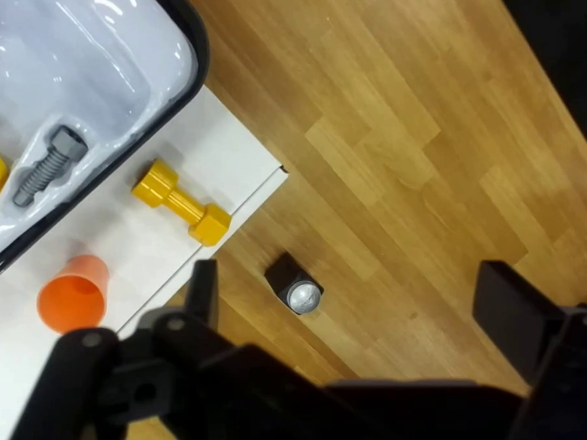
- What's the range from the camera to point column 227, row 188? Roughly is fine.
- Approx. 34 cm
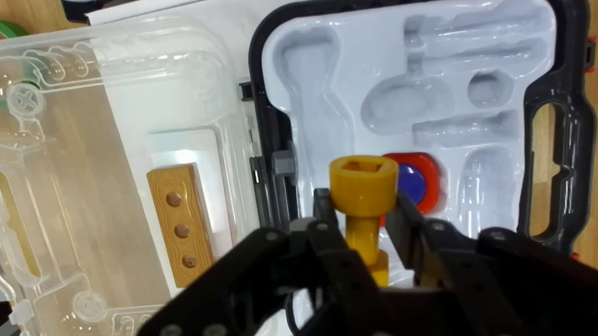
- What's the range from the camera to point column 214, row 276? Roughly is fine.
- Approx. 10 cm
